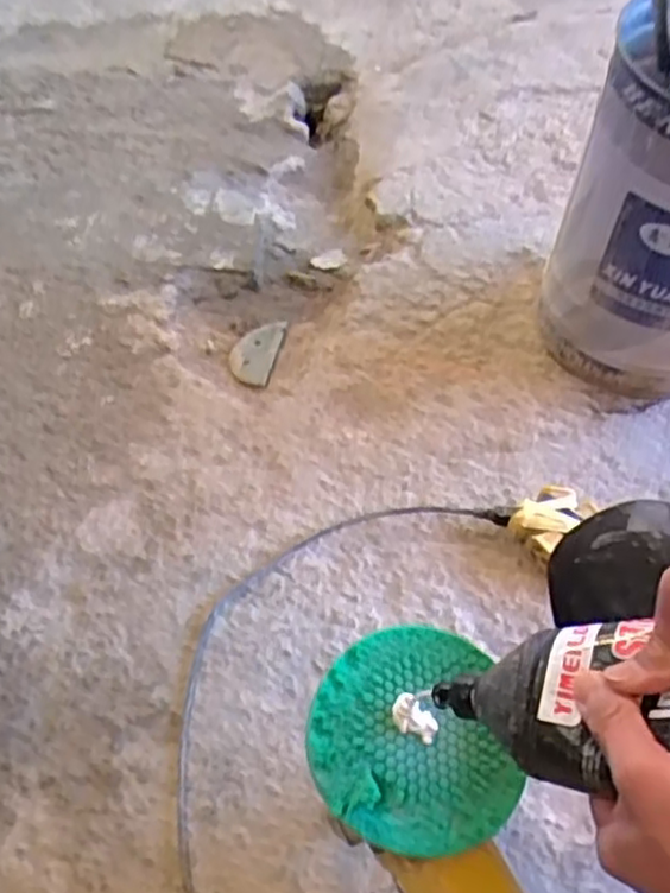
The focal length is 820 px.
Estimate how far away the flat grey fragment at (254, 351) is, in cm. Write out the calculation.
Edge pixels: (278, 320), (252, 388)
Physical size ≈ 9.6 cm
Size in the image = sqrt((278 - 252)^2 + (388 - 320)^2) = 73 px
Depth = focal length * physical size / size in the image = 820 * 9.6 / 73 = 107.8 cm
